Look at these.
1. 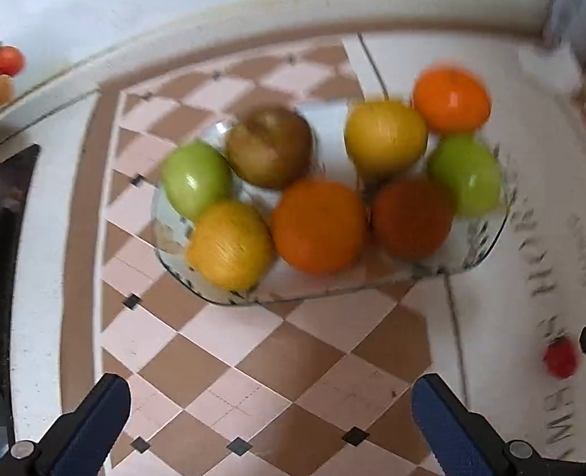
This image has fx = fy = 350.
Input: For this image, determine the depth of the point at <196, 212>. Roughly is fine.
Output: Somewhere near 24 centimetres.
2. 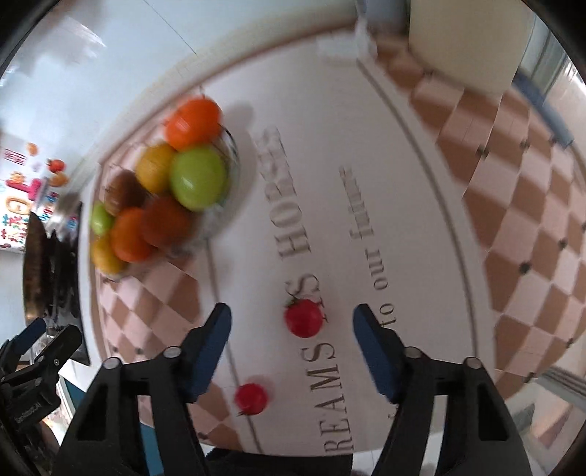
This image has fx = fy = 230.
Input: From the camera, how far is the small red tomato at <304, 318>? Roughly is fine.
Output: Somewhere near 16 centimetres.
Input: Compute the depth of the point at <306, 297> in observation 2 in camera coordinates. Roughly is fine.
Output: About 19 centimetres.
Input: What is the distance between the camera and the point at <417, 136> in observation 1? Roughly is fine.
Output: Depth: 23 centimetres.
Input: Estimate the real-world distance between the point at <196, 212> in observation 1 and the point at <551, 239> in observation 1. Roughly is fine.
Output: Close to 30 centimetres.
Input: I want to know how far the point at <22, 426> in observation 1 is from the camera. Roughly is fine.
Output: Approximately 24 centimetres.
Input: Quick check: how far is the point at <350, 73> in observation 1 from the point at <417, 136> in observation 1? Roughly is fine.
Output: roughly 15 centimetres
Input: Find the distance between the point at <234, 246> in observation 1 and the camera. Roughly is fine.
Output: I'd estimate 21 centimetres.
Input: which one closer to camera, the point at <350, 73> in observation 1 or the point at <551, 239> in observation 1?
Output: The point at <551, 239> in observation 1 is nearer.
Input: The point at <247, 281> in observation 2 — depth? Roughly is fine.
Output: It's about 21 centimetres away.
